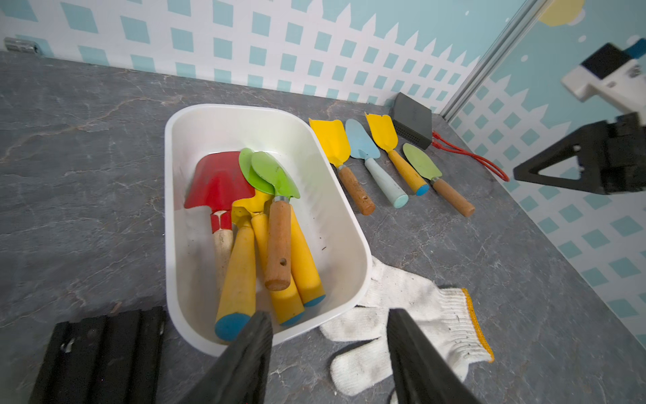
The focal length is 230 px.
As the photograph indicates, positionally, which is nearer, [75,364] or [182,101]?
[75,364]

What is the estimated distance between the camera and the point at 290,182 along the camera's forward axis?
27.2 cm

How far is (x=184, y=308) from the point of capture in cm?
15.0

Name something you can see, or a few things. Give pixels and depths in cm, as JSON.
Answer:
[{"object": "pale handle", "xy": [223, 254], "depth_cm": 20.3}, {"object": "wooden handle", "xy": [278, 240], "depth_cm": 20.7}, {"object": "yellow cuff", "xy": [476, 323], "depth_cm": 27.6}]

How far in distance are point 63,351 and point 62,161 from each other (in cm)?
18.3

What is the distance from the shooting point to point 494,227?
0.438 metres

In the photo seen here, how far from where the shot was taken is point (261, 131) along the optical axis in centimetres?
30.6

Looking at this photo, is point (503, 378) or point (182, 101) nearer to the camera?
point (503, 378)

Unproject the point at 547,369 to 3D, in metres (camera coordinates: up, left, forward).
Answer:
(-0.209, -0.283, 0.288)

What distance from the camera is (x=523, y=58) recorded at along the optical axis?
1.875 ft

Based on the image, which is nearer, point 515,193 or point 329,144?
point 329,144

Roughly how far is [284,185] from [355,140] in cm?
21.0

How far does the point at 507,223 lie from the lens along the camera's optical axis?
463mm

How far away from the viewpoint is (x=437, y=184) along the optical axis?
1.415ft

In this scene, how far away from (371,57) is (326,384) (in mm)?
555

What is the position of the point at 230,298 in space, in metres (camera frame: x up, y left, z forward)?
(-0.067, 0.067, 0.157)

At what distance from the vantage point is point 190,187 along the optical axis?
0.813ft

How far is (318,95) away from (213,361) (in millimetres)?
500
